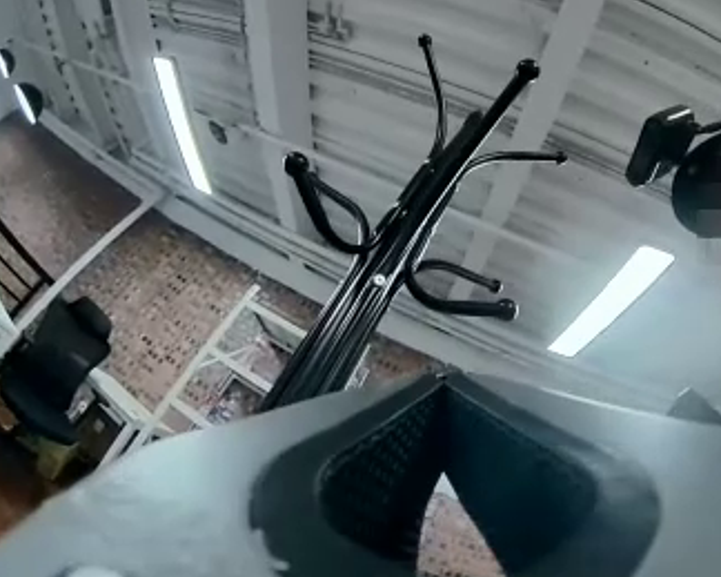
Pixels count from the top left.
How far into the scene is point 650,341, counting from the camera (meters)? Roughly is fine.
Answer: 2.35 meters
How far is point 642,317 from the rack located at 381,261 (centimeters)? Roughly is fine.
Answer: 293 centimeters
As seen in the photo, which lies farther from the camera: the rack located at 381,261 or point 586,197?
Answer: point 586,197
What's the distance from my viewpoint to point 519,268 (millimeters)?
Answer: 2475 millimeters
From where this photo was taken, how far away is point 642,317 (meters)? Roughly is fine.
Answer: 2.18 meters
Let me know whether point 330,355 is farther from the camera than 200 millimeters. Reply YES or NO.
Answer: YES
